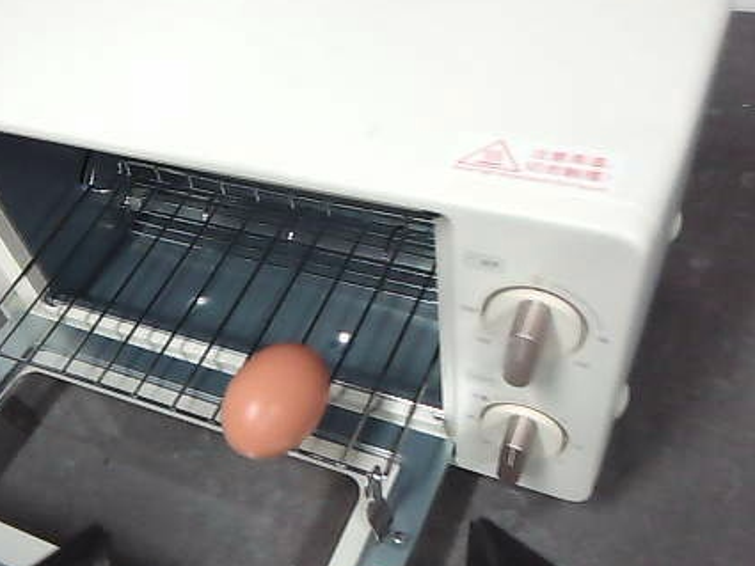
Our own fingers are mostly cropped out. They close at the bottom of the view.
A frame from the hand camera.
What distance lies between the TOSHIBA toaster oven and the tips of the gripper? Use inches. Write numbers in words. Eight inches.
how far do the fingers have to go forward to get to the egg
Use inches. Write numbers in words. Nine inches.
